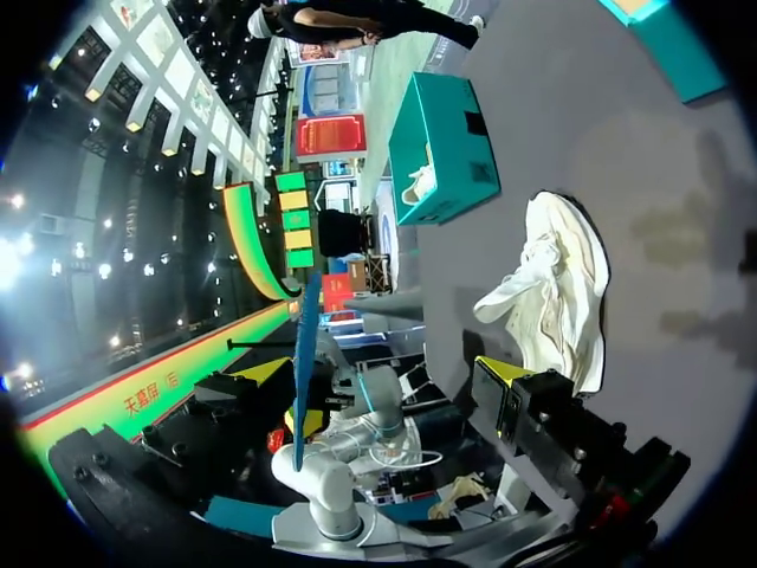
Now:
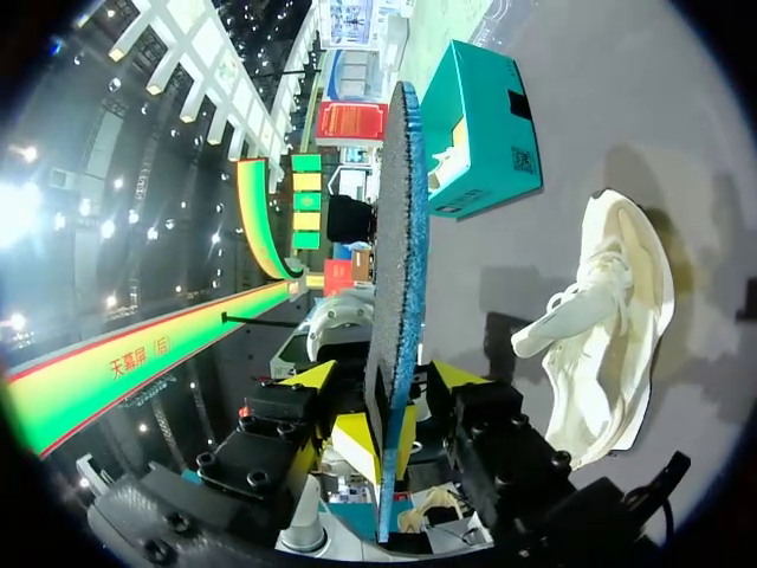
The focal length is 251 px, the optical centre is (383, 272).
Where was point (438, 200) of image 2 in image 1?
[418, 212]
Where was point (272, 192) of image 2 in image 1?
[261, 215]
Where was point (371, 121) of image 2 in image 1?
[349, 133]
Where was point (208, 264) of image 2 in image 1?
[207, 294]
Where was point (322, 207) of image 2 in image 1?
[311, 224]
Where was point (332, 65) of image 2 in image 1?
[304, 82]
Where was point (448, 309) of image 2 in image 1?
[442, 304]
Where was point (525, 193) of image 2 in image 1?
[487, 198]
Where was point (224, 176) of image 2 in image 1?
[211, 205]
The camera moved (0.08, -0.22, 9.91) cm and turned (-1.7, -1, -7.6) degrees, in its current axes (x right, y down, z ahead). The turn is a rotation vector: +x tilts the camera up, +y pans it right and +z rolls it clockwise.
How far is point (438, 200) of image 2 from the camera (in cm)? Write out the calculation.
In image 1: (418, 212)
Lens distortion: small
Without the rotation = (418, 212) rotated by (1.7, 1, 7.6) degrees = (431, 209)
Parallax in y = 209 - 200 = 9 px, too small to triangulate
Estimated depth ≈ 50.4 cm
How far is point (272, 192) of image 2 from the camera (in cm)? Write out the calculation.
In image 1: (261, 215)
Lens distortion: too large to triangulate
Estimated depth ≈ 688.0 cm
